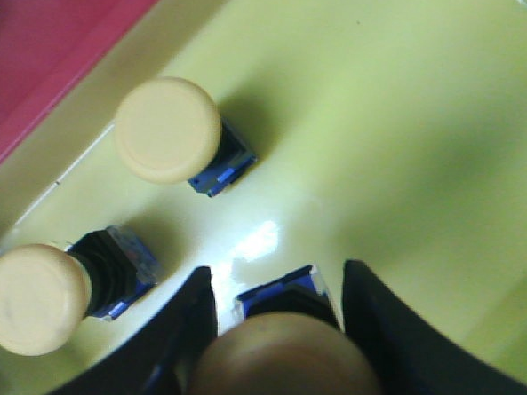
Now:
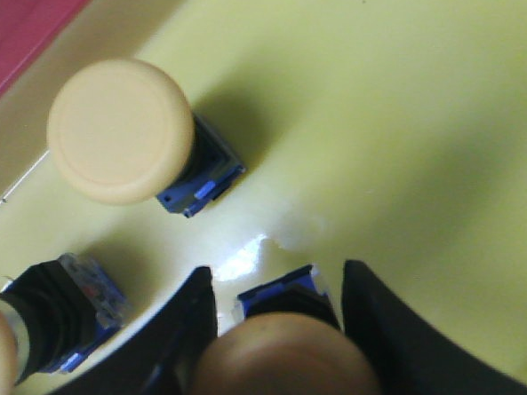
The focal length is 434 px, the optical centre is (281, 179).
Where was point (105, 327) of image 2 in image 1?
[143, 283]
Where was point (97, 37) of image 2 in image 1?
[137, 48]
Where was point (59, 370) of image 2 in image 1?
[107, 316]
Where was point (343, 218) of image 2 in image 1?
[337, 202]
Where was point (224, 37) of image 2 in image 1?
[241, 48]
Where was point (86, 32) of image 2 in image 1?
[129, 44]
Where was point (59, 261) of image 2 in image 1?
[107, 230]
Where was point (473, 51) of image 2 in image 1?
[450, 63]
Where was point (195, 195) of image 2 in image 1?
[218, 179]
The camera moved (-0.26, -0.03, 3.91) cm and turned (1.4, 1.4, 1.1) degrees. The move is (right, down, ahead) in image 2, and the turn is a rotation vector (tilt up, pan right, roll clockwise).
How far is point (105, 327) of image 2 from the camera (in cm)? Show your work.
Same point in image 1: (143, 283)
Lens distortion: small
With the camera's turn undone = (143, 283) rotated by (-1.4, -1.4, -1.1) degrees = (132, 298)
Shift in y = 298 − 327 = -29 px
Pixels from centre = 298 − 179 = 119 px
Depth = (focal length × move down − pixels from centre × move ahead) ÷ shift = (434 × (-0.03) − 119 × 3.91) ÷ (-29) = (-13.02 − 465.29) ÷ (-29) = -478.31 ÷ (-29) = 16.5 cm
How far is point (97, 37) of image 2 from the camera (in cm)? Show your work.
Same point in image 1: (137, 48)
Lens distortion: small
With the camera's turn undone = (137, 48) rotated by (-1.4, -1.4, -1.1) degrees = (124, 61)
Shift in x = 124 − 97 = 27 px
Pixels from centre = 124 − 281 = -157 px
Depth = (focal length × move right − pixels from centre × move ahead) ÷ shift = (434 × (-0.26) − (-157) × 3.91) ÷ 27 = (-112.84 − (-613.87)) ÷ 27 = 501.03 ÷ 27 = 18.6 cm
